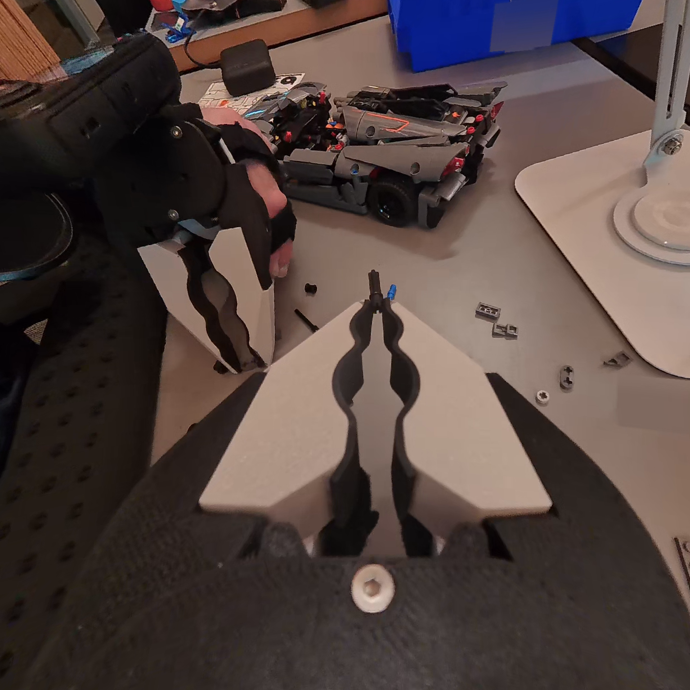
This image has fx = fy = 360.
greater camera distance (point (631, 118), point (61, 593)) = point (631, 118)
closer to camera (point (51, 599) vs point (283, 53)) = point (51, 599)
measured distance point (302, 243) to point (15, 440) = 252 mm
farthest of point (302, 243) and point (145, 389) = point (302, 243)
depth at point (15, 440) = 269 mm
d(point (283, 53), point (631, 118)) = 510 mm
